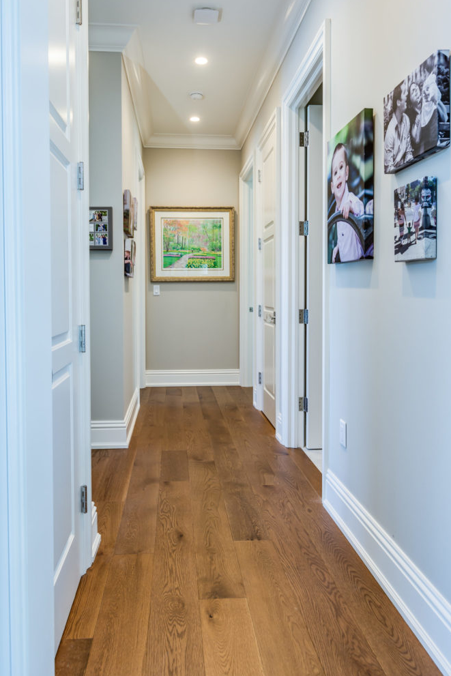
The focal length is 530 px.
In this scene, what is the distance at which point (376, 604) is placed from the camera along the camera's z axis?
173cm

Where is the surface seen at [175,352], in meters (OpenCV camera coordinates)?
(-0.57, 0.16, 5.96)

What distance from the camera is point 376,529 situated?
1923 millimetres

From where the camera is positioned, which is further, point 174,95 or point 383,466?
point 174,95

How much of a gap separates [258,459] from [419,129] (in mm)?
2275

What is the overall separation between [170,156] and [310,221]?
2970mm

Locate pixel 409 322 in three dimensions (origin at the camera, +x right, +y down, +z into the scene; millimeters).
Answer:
(574, -47, 1653)

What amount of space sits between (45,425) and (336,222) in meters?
1.72

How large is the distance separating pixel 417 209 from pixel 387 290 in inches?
14.4

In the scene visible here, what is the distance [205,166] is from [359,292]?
166 inches

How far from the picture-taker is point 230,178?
592 cm

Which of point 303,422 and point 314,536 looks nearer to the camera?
point 314,536

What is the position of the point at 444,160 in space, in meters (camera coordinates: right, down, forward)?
(0.59, -0.48, 1.43)

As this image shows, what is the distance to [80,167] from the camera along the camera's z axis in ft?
6.02

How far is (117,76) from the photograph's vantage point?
3463 millimetres

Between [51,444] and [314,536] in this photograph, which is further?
[314,536]

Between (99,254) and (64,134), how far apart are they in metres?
1.91

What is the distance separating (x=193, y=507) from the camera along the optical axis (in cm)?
255

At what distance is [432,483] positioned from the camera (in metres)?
1.51

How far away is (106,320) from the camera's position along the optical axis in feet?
11.7

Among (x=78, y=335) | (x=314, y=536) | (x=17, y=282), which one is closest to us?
(x=17, y=282)

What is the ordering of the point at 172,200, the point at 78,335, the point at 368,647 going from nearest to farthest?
1. the point at 368,647
2. the point at 78,335
3. the point at 172,200

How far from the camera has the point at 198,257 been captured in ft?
19.5
